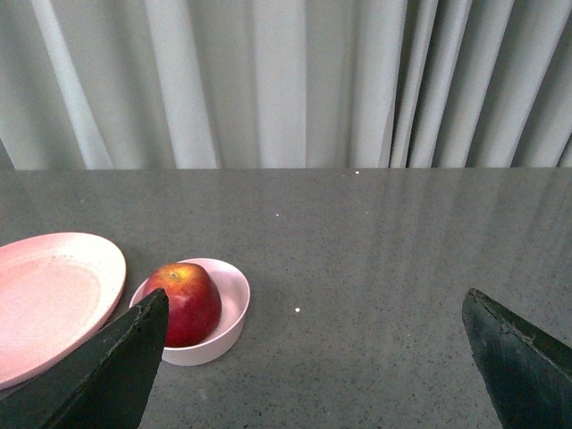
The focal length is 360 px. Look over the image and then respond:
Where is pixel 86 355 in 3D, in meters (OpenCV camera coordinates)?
(-0.041, 0.028, 0.072)

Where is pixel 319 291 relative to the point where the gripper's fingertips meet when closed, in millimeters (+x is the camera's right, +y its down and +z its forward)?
(33, 67, 336)

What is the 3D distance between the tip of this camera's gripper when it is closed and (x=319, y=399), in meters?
0.26

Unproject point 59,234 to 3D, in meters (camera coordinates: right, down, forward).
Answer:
(-0.327, 0.023, 0.509)

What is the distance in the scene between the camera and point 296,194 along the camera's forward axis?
65.3 cm

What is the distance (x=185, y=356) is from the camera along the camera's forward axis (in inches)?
12.88

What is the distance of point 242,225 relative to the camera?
56.5 centimetres

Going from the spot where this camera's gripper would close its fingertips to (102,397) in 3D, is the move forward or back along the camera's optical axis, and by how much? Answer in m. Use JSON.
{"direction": "back", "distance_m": 0.030}

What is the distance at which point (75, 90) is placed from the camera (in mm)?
653

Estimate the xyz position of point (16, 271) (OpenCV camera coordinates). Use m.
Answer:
(-0.357, 0.069, 0.467)

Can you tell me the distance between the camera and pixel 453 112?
66.3cm

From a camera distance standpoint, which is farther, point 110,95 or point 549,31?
point 110,95

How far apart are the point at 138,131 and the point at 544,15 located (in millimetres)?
747

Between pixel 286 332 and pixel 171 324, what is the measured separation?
0.12 metres

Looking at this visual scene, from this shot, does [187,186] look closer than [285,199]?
No

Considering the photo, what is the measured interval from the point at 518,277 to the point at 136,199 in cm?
61.0

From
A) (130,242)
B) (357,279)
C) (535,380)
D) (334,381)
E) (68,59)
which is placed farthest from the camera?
(68,59)

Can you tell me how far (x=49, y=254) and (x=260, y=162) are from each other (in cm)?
41.7

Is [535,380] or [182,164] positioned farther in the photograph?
[182,164]

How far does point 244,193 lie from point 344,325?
1.127 ft

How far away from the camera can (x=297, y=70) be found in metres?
0.63

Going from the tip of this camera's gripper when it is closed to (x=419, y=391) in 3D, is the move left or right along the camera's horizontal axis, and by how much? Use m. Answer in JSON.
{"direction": "right", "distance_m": 0.115}

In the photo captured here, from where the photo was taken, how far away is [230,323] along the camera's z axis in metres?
0.39

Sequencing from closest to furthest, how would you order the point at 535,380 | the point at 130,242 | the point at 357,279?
1. the point at 535,380
2. the point at 357,279
3. the point at 130,242

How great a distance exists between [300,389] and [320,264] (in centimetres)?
18.2

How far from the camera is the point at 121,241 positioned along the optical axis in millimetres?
531

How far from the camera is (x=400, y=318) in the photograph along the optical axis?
0.40 m
